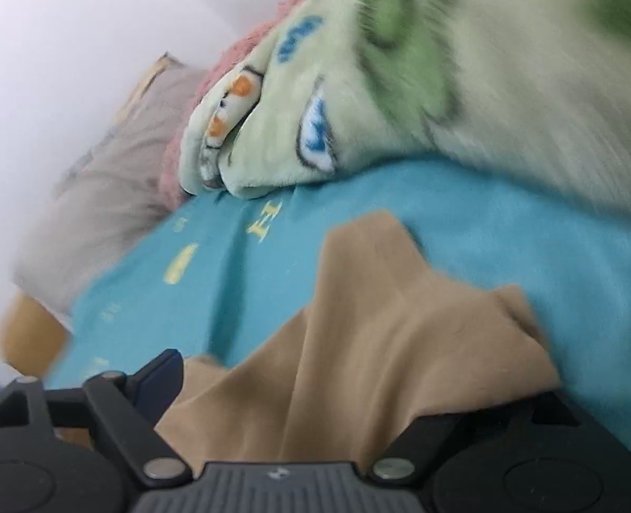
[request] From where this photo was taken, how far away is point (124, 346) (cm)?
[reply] 39.6
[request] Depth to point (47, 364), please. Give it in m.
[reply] 0.760
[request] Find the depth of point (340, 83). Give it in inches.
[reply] 8.5
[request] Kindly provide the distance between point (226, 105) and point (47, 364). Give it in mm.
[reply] 783
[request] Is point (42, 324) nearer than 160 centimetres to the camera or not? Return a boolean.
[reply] True
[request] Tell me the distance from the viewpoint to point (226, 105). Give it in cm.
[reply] 39.9
